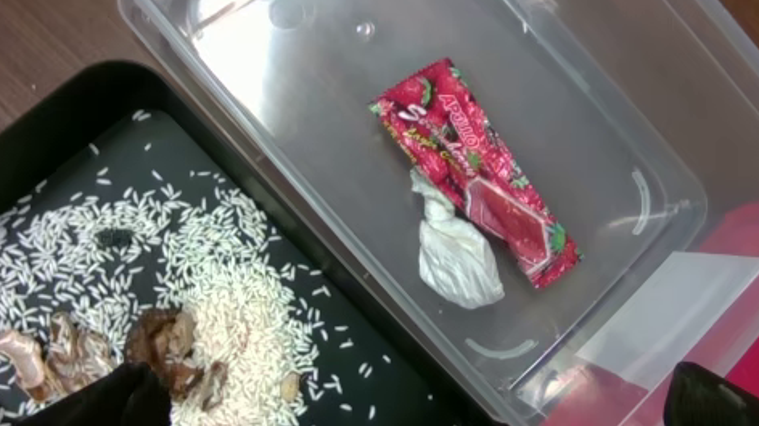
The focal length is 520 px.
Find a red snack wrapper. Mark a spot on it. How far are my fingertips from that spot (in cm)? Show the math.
Where the fingertips would meet: at (412, 390), depth ≈ 9.5 cm
Red snack wrapper: at (433, 116), depth ≈ 28.0 cm
Forward = object depth − fingertip depth = 28.0 − 9.5 = 18.5 cm
Right of the fingertips ≈ 0.9 cm
Down from the fingertips ≈ -8.1 cm
Total distance = √(forward² + right² + down²) = √(18.5² + 0.9² + (-8.1)²) = 20.2 cm
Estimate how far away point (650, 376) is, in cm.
21.4
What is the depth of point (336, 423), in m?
0.27
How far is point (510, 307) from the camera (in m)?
0.29
